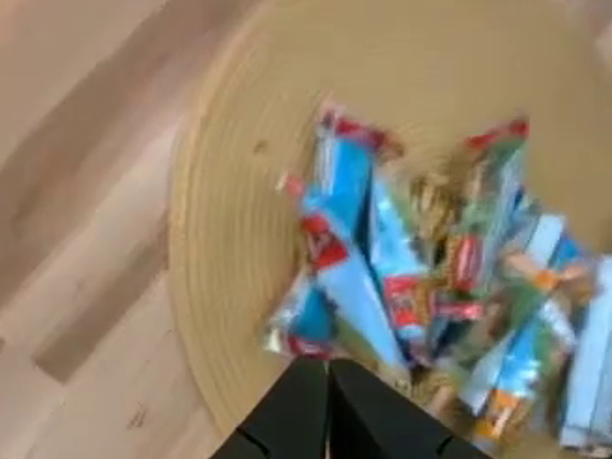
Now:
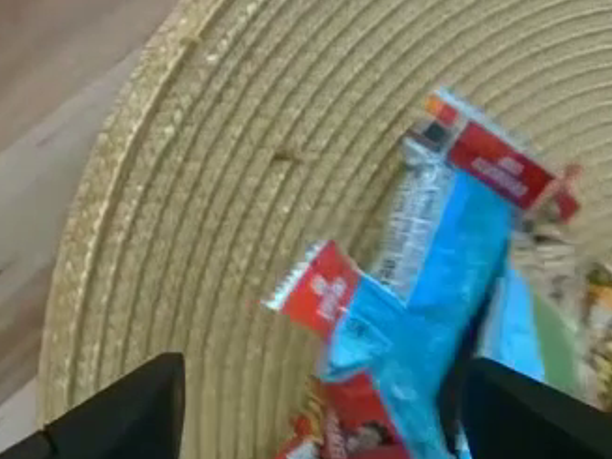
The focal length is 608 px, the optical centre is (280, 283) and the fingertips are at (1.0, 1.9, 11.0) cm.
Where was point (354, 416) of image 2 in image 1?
[318, 231]
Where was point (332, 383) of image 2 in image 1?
[305, 218]
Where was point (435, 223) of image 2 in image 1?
[335, 162]
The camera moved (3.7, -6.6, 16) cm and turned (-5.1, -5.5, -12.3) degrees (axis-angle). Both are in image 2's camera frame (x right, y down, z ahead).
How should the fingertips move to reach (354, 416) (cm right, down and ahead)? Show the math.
In image 1: (318, 231)
Lens distortion: small
Corrected for the turn = (318, 231) rotated by (5.1, 5.5, 12.3) degrees = (394, 191)
Shift in y = 191 - 416 = -225 px
Pixels from centre = 191 - 283 = -92 px
Depth = (focal length × move down - pixels from centre × move ahead) / shift = (608 × (-6.6) - (-92) × 16) / (-225) = (-4012.8 - (-1472)) / (-225) = -2540.8 / (-225) = 11.3 cm
Right of the camera = (x - centre x) × depth / focal length = (354 - 280) × 11.3 / 608 = 1.4 cm
Down from the camera = (y - centre y) × depth / focal length = (416 - 283) × 11.3 / 608 = 2.5 cm
From the fingertips = (right, down, depth) - fingertips = (1.4, 2.5, 11.3) - (1.0, 1.9, 11.0) = (0.4, 0.6, 0.3) cm
Between the fingers? yes
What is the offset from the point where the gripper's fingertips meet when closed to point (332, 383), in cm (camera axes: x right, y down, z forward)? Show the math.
In image 1: (305, 218)
Lens distortion: small
Corrected for the turn = (305, 218) rotated by (5.1, 5.5, 12.3) degrees = (384, 175)
Shift in y = 175 - 383 = -208 px
Pixels from centre = 175 - 283 = -108 px
Depth = (focal length × move down - pixels from centre × move ahead) / shift = (608 × (-6.6) - (-108) × 16) / (-208) = (-4012.8 - (-1728)) / (-208) = -2284.8 / (-208) = 11.0 cm
Right of the camera = (x - centre x) × depth / focal length = (332 - 280) × 11.0 / 608 = 0.9 cm
Down from the camera = (y - centre y) × depth / focal length = (383 - 283) × 11.0 / 608 = 1.8 cm
From the fingertips = (right, down, depth) - fingertips = (0.9, 1.8, 11.0) - (1.0, 1.9, 11.0) = (-0.1, -0.1, 0.0) cm
Between the fingers? yes
